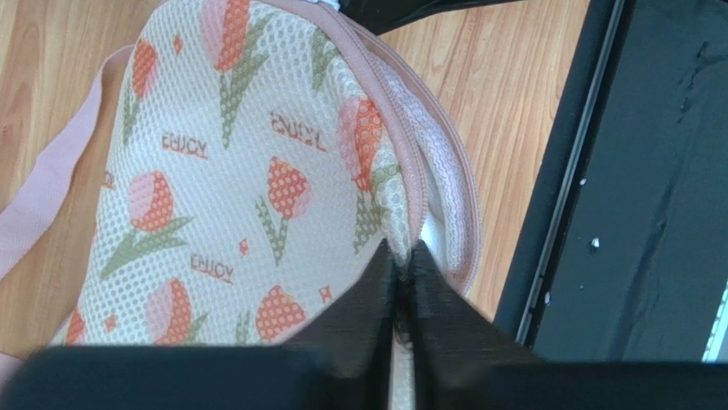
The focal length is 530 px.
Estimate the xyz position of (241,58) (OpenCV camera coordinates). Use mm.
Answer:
(-36, -44, 161)

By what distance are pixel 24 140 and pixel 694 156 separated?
0.362m

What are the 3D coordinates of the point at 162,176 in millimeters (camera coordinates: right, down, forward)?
(-74, -11, 201)

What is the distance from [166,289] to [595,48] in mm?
253

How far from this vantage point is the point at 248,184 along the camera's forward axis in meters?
0.179

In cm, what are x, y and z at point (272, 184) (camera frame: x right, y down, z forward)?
(-2.9, -0.7, 17.3)

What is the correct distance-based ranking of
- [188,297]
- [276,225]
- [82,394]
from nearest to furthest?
[82,394]
[276,225]
[188,297]

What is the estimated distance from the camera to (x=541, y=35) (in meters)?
0.284

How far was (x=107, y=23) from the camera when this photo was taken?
257 millimetres

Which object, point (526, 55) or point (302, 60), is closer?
point (302, 60)

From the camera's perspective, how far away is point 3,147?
10.26 inches

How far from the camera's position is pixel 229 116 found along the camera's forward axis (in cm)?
17.4

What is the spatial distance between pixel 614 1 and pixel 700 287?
0.184 metres

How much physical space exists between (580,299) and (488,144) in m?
0.110

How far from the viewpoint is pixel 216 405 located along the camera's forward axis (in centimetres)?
3.3

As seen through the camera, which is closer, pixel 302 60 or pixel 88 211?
pixel 302 60

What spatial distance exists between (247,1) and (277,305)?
9.8cm

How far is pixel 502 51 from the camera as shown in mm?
282

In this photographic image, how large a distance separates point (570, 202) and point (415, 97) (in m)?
0.189

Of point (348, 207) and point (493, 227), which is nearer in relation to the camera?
point (348, 207)

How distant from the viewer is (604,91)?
0.963ft

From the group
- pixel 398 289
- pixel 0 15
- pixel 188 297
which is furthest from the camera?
pixel 0 15

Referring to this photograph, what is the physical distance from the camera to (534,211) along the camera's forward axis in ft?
0.991
